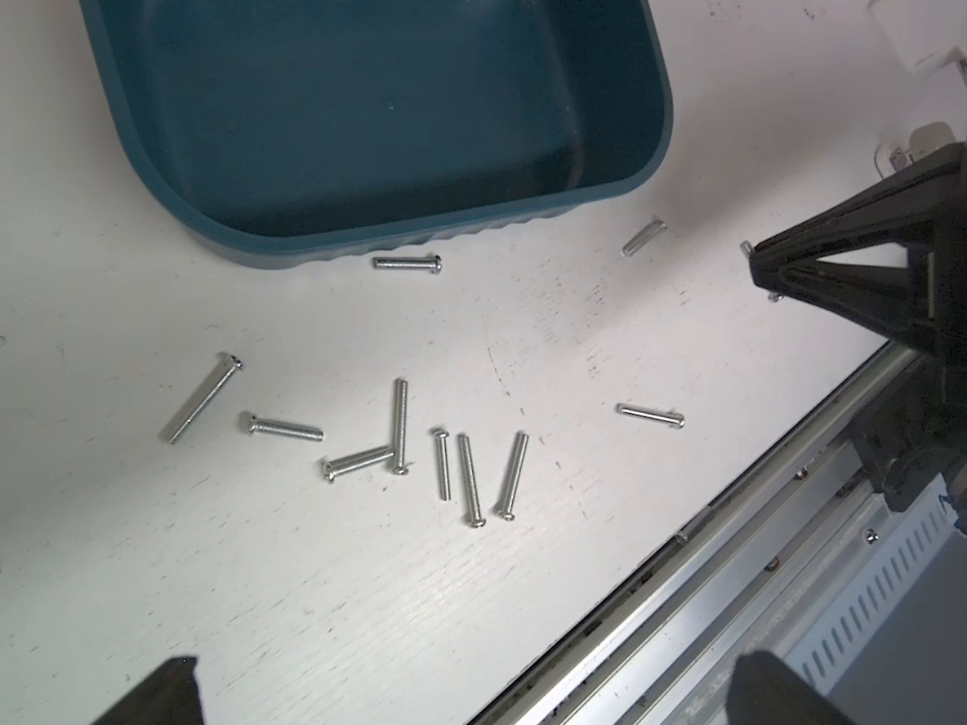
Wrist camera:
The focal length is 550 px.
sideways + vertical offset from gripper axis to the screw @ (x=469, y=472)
left 0.3 cm, down 8.0 cm
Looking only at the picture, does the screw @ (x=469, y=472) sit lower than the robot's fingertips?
no
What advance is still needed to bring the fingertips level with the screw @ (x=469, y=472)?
16.3 cm
